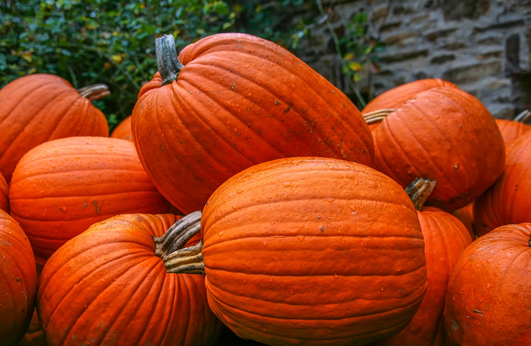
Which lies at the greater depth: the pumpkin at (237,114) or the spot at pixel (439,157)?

the spot at pixel (439,157)

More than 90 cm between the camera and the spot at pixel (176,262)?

no

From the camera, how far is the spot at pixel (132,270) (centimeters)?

62.1 cm

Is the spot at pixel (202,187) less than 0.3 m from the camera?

no

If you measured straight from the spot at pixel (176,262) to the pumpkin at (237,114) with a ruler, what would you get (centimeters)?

20.6 cm

